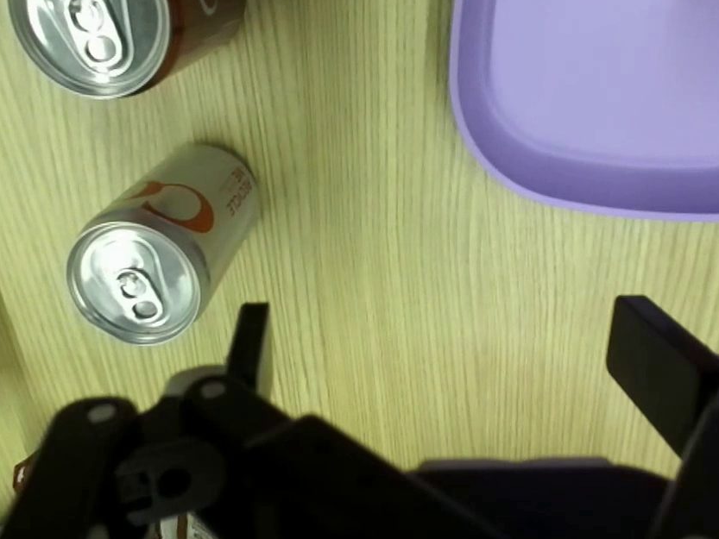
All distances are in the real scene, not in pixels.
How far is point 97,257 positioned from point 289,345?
0.158 metres

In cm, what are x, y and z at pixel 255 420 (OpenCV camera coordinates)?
(-1.7, 2.5, 10.3)

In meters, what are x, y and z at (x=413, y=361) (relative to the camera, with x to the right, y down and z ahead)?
(0.031, 0.054, 0.372)

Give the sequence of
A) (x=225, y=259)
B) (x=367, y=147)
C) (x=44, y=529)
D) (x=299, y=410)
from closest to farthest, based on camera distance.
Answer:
(x=44, y=529), (x=225, y=259), (x=367, y=147), (x=299, y=410)

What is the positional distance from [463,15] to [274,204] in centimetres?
13.4

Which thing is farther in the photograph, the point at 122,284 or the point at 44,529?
the point at 122,284

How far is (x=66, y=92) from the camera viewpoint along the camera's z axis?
311mm

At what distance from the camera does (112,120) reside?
31.6 centimetres

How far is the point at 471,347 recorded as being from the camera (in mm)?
365

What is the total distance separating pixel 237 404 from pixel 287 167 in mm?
228

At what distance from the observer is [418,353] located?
36.9 cm

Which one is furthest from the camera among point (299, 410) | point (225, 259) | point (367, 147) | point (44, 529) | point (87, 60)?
point (299, 410)

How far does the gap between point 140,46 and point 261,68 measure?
0.109 metres

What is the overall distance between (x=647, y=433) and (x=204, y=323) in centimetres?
26.9

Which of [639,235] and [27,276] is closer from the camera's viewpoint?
[639,235]

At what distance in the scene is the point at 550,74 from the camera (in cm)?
29.2

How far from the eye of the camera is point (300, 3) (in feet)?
0.937

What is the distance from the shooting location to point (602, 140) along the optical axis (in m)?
0.305

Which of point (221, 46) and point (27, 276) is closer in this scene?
point (221, 46)

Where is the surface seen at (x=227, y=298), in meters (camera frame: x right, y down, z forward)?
(-0.077, 0.017, 0.361)

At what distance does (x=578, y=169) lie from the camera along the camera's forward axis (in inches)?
12.11

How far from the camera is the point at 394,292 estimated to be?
35.1 cm
